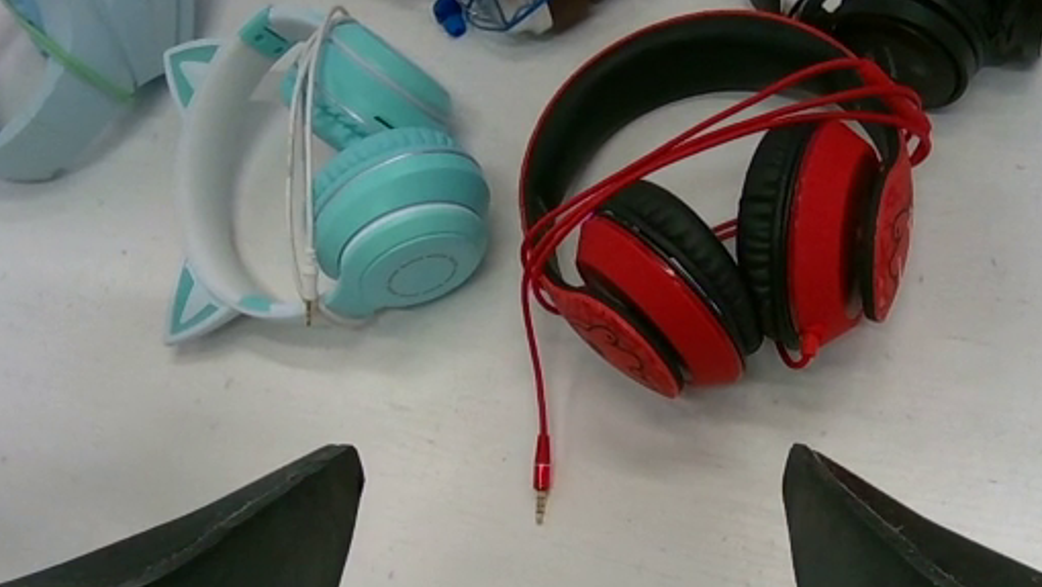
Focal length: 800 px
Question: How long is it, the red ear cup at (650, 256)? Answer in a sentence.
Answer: My estimate is 7.6 cm.

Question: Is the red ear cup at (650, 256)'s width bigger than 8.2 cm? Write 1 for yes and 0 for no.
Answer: 0

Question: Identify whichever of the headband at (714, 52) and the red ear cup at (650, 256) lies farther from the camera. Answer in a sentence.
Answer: My answer is the headband.

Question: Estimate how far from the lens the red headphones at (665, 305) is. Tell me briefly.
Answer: About 28.4 cm from the camera.

